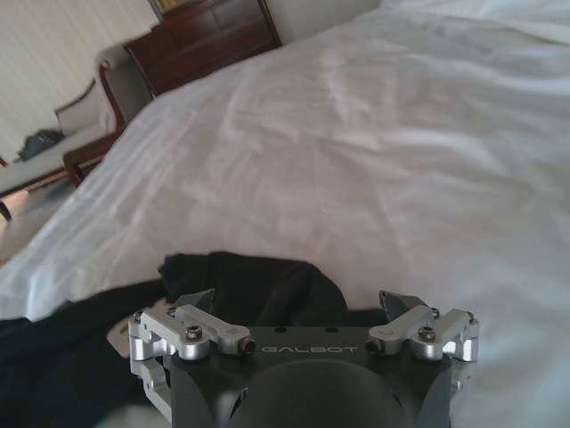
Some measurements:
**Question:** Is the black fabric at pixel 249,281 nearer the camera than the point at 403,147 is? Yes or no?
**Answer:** yes

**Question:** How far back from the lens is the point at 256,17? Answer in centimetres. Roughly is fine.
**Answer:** That's 262 centimetres.

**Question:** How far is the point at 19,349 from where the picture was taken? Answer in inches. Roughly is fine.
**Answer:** It's roughly 13 inches from the lens.

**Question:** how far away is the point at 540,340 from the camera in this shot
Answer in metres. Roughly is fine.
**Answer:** The depth is 0.23 metres.

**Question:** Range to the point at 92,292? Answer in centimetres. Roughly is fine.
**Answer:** Somewhere near 48 centimetres.

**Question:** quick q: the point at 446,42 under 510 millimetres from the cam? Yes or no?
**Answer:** no

